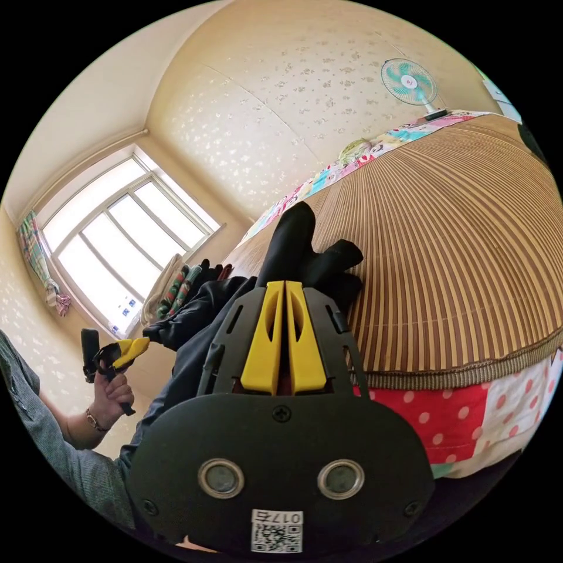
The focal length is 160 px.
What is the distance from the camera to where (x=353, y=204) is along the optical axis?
320mm

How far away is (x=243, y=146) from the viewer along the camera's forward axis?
124.4 cm

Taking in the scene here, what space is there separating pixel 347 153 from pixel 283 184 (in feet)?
2.51

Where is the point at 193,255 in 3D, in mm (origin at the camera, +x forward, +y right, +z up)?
(1610, -926, 332)

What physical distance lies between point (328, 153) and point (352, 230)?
1.26 metres

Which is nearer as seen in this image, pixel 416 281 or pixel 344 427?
pixel 344 427

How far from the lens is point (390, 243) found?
0.17 meters

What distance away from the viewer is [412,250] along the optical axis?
13.9 cm

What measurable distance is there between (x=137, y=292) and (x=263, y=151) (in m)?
1.85

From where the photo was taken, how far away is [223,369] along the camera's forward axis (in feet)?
0.20

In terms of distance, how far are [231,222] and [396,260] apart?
2.11m

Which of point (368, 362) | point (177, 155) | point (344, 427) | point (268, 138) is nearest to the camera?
point (344, 427)

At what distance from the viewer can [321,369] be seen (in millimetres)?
63

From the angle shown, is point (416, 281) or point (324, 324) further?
point (416, 281)

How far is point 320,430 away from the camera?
0.125 feet

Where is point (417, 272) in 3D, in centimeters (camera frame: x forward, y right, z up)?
(12.0, 12.8, 1.3)

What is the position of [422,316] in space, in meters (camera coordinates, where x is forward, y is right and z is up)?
(0.094, 0.108, -0.023)

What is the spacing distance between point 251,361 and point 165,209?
2.37 meters

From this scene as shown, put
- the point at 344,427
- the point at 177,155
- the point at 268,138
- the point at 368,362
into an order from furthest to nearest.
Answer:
the point at 177,155
the point at 268,138
the point at 368,362
the point at 344,427

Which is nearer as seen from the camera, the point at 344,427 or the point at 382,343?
the point at 344,427

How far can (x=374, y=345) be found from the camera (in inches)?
4.33

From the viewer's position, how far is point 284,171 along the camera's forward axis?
1.31m

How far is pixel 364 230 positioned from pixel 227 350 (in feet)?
0.84
